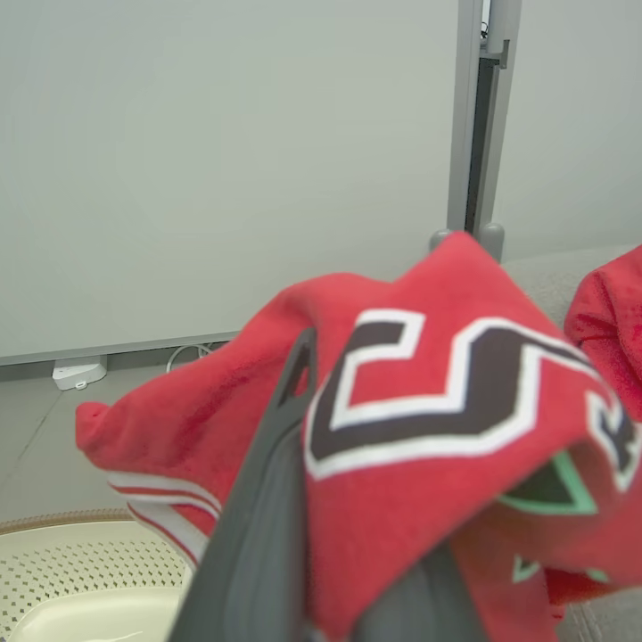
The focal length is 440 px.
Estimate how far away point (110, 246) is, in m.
0.69
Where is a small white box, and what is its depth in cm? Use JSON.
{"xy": [79, 371], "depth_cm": 84.1}
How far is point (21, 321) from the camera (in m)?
0.77
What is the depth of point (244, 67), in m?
0.54
